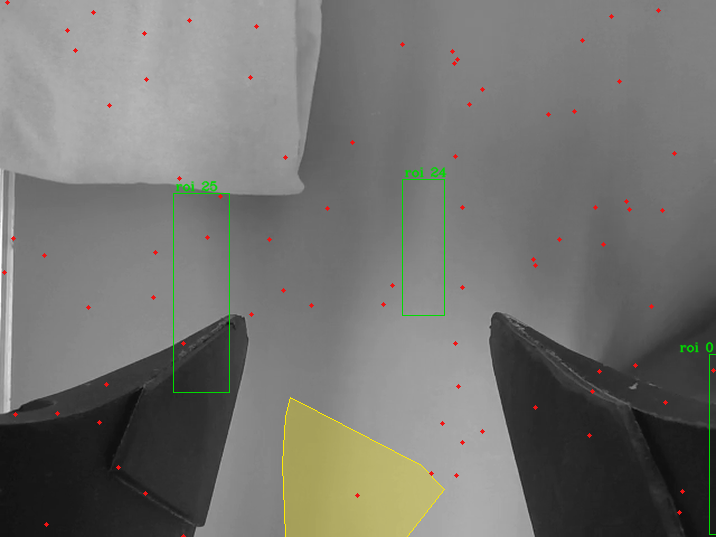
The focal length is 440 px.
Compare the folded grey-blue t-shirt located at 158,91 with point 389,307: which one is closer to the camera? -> the folded grey-blue t-shirt located at 158,91
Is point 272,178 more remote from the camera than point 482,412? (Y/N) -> N
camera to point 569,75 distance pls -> 310 mm
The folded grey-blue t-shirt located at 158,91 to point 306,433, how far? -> 247 mm
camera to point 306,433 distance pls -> 327 mm
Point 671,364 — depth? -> 323 mm
